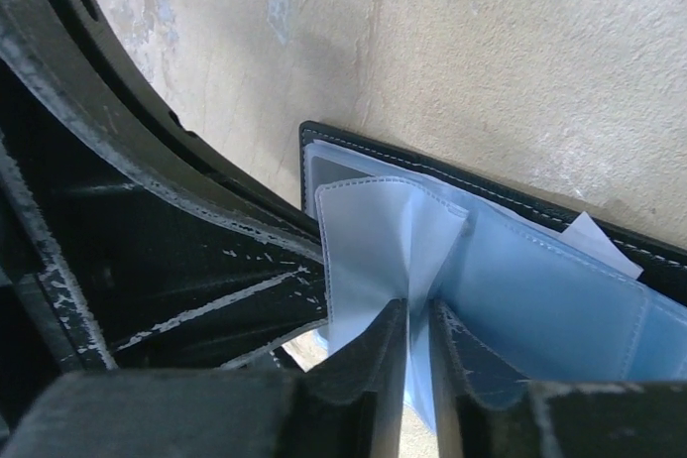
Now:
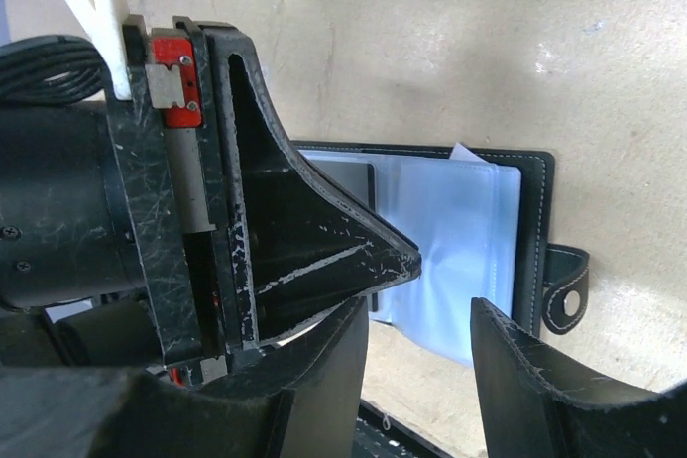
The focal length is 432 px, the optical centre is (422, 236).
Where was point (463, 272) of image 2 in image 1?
hidden
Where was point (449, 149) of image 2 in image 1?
[566, 216]
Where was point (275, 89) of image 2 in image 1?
[297, 35]
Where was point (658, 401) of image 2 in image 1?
on the gripper
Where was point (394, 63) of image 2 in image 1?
[489, 24]
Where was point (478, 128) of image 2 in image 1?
[637, 188]
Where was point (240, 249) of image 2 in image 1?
moved
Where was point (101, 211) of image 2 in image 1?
out of view
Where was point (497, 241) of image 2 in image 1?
hidden
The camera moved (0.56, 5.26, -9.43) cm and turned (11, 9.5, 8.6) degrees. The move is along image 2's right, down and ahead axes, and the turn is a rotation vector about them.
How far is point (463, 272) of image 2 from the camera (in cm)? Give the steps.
Match in image 1: hidden, so can't triangulate
Depth ≈ 21.0 cm
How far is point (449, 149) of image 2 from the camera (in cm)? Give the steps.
Match in image 1: (566, 216)
Lens distortion: small
With the camera's turn undone = (566, 216) rotated by (-11, -9.5, -8.6) degrees = (492, 283)
Disparity in y = 283 − 149 = 134 px
Pixels from centre = 283 − 236 = 47 px
Depth = (focal length × move down − pixels from centre × move ahead) ÷ disparity = (432 × 5.26 − 47 × (-9.43)) ÷ 134 = (2272.32 − (-443.21)) ÷ 134 = 2715.53 ÷ 134 = 20.3 cm
